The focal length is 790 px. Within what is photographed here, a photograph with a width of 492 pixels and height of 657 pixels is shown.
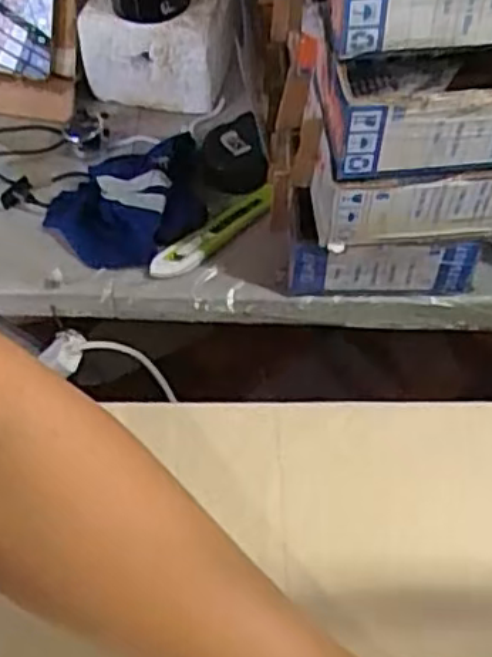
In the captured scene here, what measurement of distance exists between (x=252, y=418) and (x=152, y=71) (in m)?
0.49

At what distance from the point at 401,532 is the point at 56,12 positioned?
0.65 meters

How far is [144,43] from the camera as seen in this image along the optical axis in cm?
80.6

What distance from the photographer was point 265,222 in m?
0.78

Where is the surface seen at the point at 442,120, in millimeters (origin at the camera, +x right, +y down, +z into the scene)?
(133, -143, 542)

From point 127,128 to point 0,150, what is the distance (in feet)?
0.47

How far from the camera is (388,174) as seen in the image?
0.59 metres

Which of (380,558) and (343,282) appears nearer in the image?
(380,558)

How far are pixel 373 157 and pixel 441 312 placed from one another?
0.713ft

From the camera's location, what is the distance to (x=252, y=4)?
873 millimetres

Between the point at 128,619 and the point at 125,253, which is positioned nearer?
the point at 128,619

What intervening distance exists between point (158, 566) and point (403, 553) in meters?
0.17

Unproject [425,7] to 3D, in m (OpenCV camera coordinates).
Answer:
(0.115, -0.206, 0.504)

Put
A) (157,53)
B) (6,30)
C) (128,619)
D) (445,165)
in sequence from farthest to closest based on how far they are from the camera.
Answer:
1. (6,30)
2. (157,53)
3. (445,165)
4. (128,619)

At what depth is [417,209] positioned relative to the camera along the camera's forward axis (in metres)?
0.61

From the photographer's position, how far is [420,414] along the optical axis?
51.5 centimetres

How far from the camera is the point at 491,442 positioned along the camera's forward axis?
1.633 feet

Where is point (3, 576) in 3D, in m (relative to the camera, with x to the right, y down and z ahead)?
(-0.101, 0.102, 0.330)

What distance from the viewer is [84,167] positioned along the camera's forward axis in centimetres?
83.6

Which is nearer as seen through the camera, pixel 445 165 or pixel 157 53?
pixel 445 165

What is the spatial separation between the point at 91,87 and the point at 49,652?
2.085 ft

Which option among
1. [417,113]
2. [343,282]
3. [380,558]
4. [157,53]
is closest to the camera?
[380,558]

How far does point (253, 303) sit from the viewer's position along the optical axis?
0.73 metres
